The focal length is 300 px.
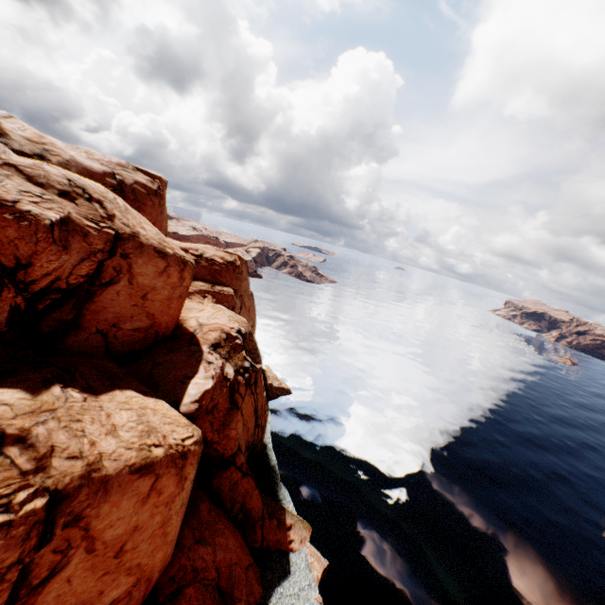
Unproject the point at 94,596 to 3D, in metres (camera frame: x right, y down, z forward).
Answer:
(-9.59, 13.54, 13.91)

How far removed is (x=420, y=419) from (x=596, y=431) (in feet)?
153

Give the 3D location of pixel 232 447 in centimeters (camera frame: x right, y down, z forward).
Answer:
(-577, 1189, 2480)

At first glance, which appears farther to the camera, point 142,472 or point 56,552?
point 142,472

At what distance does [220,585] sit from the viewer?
19594mm

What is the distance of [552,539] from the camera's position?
116ft

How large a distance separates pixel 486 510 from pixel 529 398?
169 ft

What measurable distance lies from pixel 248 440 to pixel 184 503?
43.1ft

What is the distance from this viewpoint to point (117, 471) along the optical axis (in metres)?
14.1

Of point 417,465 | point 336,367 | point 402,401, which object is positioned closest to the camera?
point 417,465

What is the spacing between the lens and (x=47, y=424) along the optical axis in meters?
13.1

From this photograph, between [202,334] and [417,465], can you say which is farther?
[417,465]

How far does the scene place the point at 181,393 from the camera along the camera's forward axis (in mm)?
22141

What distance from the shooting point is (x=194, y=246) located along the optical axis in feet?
155

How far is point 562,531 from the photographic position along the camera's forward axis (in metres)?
36.7

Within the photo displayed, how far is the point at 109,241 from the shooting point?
2056cm

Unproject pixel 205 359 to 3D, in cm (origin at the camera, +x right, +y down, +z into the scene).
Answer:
(-819, 483, 2556)

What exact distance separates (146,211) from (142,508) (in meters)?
25.0

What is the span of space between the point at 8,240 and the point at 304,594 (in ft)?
102

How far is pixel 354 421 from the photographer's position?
4766 centimetres

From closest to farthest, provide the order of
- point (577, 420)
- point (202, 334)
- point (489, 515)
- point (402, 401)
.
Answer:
point (202, 334), point (489, 515), point (402, 401), point (577, 420)

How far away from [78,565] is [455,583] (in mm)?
31209

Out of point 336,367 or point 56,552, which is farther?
point 336,367
